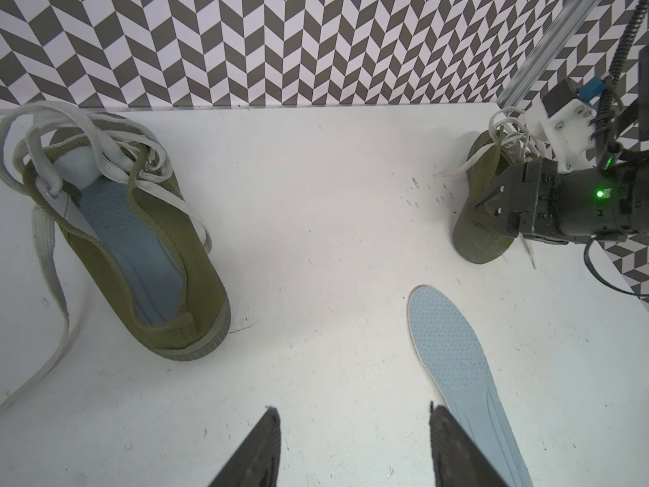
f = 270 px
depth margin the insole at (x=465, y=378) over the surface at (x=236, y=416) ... 0.049 m.
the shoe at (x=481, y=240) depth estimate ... 0.337 m.
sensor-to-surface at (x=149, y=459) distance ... 0.209 m.
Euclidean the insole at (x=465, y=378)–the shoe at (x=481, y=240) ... 0.156 m.
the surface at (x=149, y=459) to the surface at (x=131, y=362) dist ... 0.072 m.
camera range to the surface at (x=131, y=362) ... 0.234 m.
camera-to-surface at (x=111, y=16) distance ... 0.301 m.
